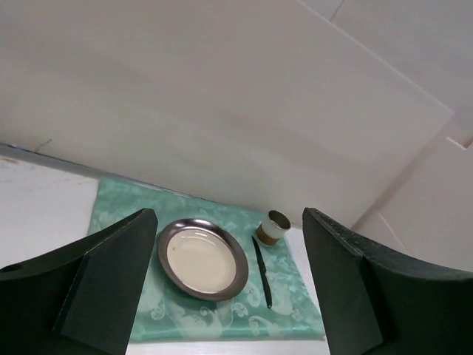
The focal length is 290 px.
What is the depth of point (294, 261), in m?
0.842
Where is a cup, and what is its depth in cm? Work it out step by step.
Pixel: (273, 228)
Edges: (263, 242), (283, 214)
Size in pixels = √((283 − 263)² + (242 − 214)²) = 34 px
Physical size ≈ 10.0 cm
Distance from the camera = focal length × physical size / size in pixels = 290 × 10.0 / 34 = 85.3 cm
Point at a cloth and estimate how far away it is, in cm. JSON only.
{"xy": [170, 314], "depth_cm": 54.0}
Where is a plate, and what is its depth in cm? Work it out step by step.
Pixel: (202, 259)
Edges: (159, 237), (246, 281)
Size in pixels = √((246 − 159)² + (281 − 237)²) = 97 px
Physical size ≈ 22.0 cm
Distance from the camera = focal length × physical size / size in pixels = 290 × 22.0 / 97 = 65.8 cm
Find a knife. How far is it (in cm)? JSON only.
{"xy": [261, 265], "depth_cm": 75.6}
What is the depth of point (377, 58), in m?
0.709
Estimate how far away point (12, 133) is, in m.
0.647
